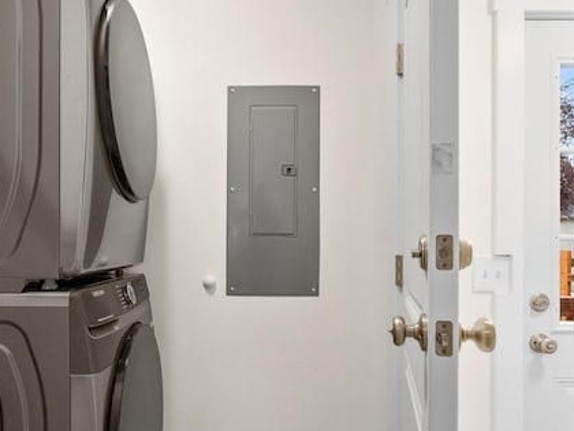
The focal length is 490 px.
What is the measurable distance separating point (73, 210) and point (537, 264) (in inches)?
68.8

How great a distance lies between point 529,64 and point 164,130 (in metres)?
1.54

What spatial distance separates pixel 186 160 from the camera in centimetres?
227

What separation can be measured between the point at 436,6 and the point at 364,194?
1.36m

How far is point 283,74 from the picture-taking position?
233 centimetres

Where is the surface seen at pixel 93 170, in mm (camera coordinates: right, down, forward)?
(-502, -117, 1241)

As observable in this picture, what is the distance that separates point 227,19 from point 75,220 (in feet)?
4.89

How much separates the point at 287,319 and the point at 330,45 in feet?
4.17

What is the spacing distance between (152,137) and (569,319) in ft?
5.78

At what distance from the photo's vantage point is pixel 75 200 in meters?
1.16

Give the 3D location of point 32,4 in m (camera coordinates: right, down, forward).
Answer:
(-0.62, -0.51, 1.18)

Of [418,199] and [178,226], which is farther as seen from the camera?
[178,226]

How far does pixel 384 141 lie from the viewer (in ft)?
6.92

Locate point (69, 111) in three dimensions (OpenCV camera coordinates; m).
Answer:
(-0.54, -0.26, 1.18)

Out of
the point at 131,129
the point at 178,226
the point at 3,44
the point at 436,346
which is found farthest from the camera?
the point at 178,226

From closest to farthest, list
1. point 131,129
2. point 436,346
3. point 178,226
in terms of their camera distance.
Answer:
point 436,346
point 131,129
point 178,226

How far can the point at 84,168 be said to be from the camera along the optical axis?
1.20 m

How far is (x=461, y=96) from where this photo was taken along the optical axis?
1978mm

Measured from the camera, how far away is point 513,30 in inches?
78.6

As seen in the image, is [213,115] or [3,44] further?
[213,115]

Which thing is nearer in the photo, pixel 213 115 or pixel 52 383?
pixel 52 383

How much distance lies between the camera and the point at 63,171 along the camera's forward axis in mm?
1160

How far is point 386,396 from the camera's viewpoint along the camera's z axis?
2016 millimetres
